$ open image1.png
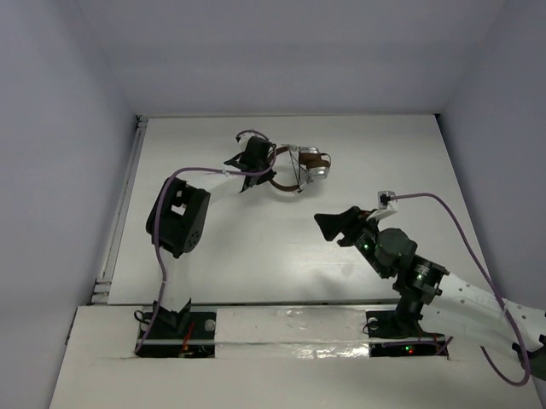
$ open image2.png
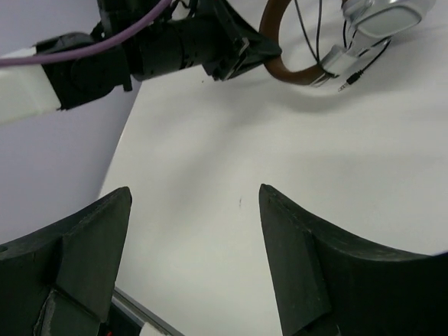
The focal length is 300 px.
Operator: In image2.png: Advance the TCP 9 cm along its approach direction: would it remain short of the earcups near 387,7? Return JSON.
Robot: {"result": true}
